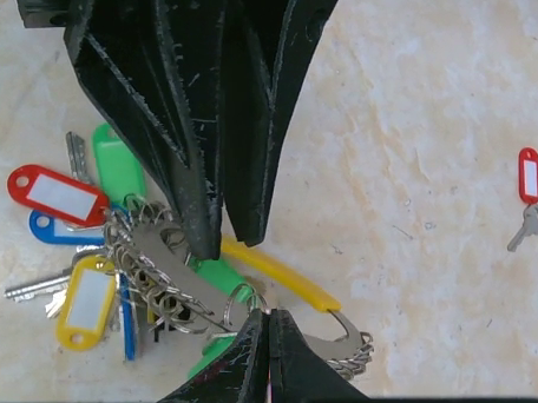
[request] If a hook dragged the red key at [39, 187] horizontally until it reached the nearer side edge of the picture, would it move left or right?
[reply] left
[request] Which side edge of the image does the green-tagged key at [120, 170] manage to be nearer to than the red key at [39, 187], left or right?
[reply] right
[request] To drag the yellow-tagged key at [80, 325] toward the centre of the photo, which way should it be pulled, right or left?
[reply] right
